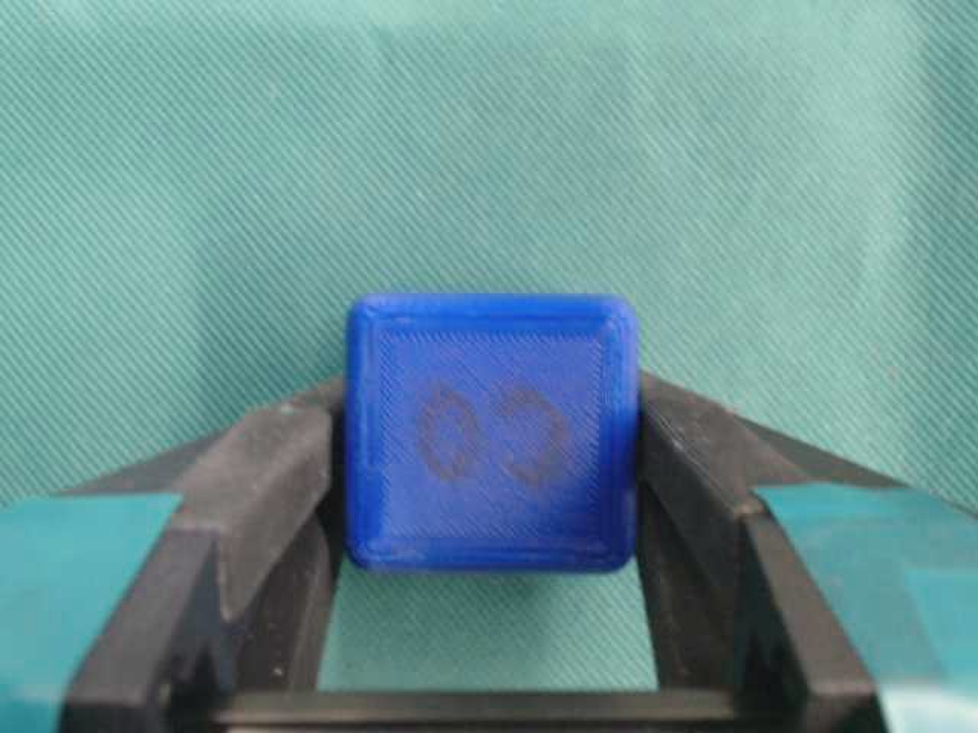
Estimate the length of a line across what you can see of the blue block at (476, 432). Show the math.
True size: about 4.1 cm
Edge pixels: (346, 431), (634, 434)
Size in the image = sqrt((634 - 346)^2 + (434 - 431)^2) = 288 px
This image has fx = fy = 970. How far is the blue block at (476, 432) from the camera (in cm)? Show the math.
Depth = focal length * true size / size in the image = 970 * 4.1 / 288 = 13.8 cm
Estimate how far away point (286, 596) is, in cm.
13.0
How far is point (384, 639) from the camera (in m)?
0.18
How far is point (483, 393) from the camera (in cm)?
13.6
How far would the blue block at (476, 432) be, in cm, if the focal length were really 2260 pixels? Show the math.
Depth = focal length * true size / size in the image = 2260 * 4.1 / 288 = 32.2 cm
